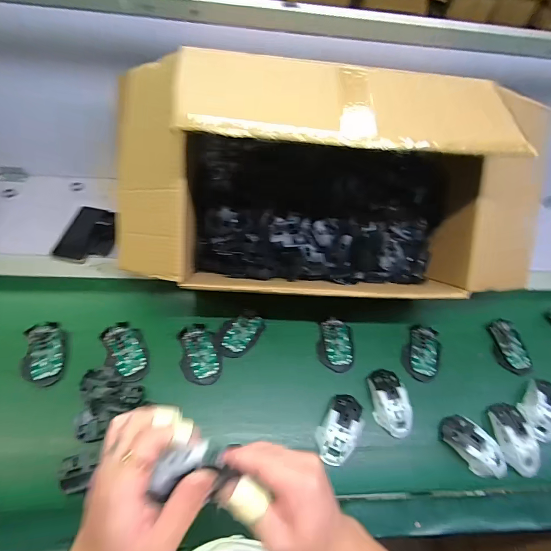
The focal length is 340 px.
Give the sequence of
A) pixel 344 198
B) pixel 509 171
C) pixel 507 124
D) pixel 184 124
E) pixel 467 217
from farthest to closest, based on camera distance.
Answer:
pixel 344 198 > pixel 467 217 > pixel 509 171 > pixel 507 124 > pixel 184 124

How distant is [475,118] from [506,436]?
0.536 m

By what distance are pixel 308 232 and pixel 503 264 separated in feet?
1.182

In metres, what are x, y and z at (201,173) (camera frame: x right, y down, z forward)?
(-0.142, -0.197, 0.662)

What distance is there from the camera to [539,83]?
4.161 ft

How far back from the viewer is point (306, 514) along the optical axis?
269 millimetres

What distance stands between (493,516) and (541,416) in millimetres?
200

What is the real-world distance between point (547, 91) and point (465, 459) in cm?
138.1

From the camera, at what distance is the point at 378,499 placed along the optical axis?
0.558m

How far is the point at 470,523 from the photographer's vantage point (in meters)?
0.549

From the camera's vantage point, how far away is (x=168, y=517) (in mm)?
253

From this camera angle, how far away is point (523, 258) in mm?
645

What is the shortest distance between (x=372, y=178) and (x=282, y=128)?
296mm

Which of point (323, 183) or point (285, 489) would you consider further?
point (323, 183)

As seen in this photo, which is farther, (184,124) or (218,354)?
(218,354)

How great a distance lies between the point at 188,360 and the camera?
0.638 meters

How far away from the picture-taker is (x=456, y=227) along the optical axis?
25.08 inches

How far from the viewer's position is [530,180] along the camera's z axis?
1.879 feet

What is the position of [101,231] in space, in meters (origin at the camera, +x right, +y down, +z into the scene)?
(-0.369, -0.093, 0.727)

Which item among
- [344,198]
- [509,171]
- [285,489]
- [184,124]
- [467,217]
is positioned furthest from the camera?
[344,198]

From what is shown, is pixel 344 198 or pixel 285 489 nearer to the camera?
pixel 285 489

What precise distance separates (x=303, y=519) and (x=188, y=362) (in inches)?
16.25

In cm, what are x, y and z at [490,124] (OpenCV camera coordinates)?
(30.5, -21.4, 48.6)
